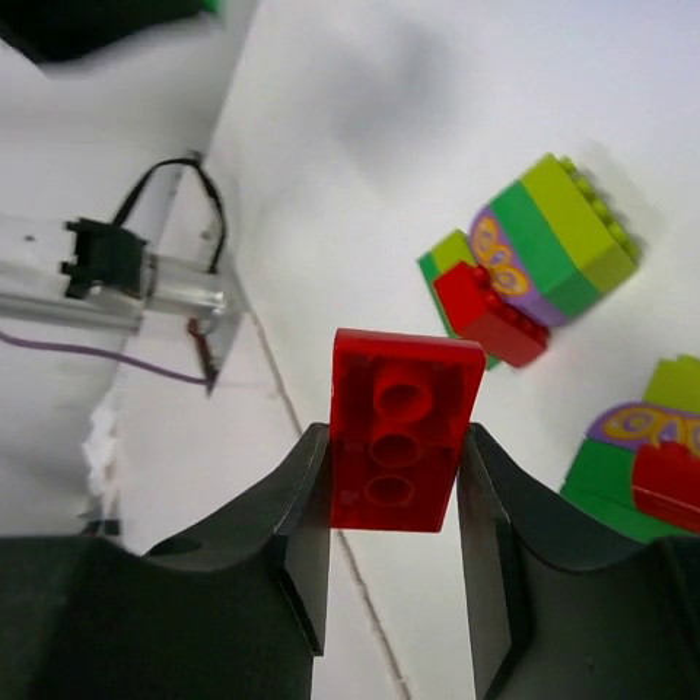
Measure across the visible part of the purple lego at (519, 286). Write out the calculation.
Actual size ~ 6.2 cm
Edges: (474, 223), (546, 325)
Size in pixels = sqrt((546 - 474)**2 + (325 - 223)**2) = 125 px
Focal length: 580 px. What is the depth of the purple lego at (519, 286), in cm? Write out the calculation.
Depth = focal length * actual size / size in pixels = 580 * 6.2 / 125 = 28.8 cm
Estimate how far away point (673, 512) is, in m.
0.181
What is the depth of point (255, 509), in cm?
9.0
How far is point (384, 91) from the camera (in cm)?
45.3
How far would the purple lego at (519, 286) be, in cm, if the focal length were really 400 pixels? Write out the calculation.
Depth = focal length * actual size / size in pixels = 400 * 6.2 / 125 = 19.8 cm
